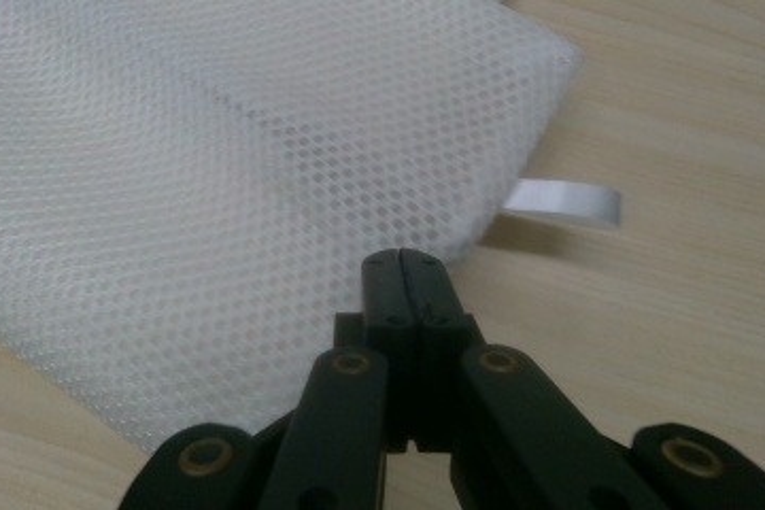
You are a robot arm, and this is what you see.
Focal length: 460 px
A grasp on the small white tag requires a jaw opening of about 1.3 centimeters.
The small white tag sits 14.4 centimeters from the camera.
